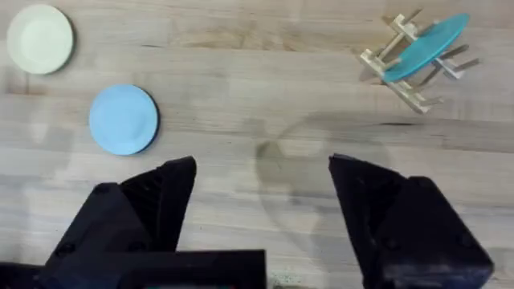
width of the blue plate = 12 cm
